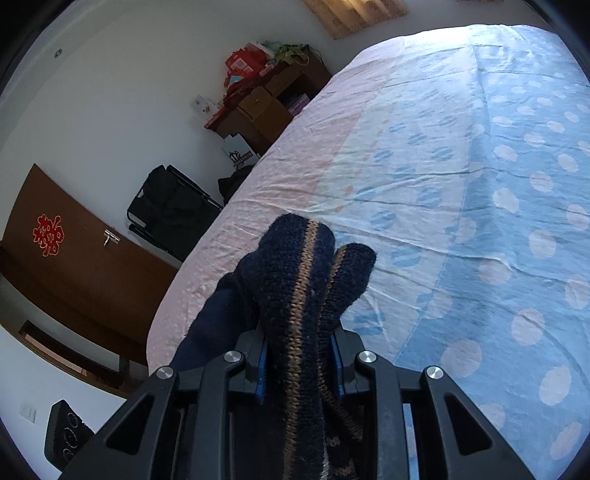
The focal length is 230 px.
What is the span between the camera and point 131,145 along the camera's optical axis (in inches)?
52.33

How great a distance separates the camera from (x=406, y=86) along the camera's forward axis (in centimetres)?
31.6

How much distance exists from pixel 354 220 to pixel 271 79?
175.7 centimetres

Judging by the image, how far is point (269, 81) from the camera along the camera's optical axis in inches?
53.55

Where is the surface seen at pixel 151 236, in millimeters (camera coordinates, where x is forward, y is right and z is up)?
(1575, -1197, 150)

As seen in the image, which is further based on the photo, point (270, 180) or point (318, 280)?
point (270, 180)

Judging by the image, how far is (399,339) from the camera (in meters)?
0.147

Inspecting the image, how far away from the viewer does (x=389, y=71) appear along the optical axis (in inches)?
15.74

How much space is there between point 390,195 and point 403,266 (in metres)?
0.089

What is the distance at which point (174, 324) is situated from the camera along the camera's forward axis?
0.387m

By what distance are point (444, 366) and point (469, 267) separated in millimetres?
75

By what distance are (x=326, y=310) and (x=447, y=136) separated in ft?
0.863

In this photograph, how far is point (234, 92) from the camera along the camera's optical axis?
1.237m

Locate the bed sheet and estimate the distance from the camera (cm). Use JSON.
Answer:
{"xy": [479, 184], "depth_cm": 15.2}

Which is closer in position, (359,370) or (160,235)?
(359,370)

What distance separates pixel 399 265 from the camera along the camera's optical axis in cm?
18.0

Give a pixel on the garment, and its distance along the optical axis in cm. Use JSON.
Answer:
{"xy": [298, 266], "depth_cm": 9.5}

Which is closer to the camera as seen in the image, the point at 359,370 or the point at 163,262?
the point at 359,370

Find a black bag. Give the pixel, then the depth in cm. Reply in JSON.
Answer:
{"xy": [170, 206], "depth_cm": 156.8}

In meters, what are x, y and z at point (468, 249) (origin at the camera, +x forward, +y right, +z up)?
(0.139, 0.134, 0.004)
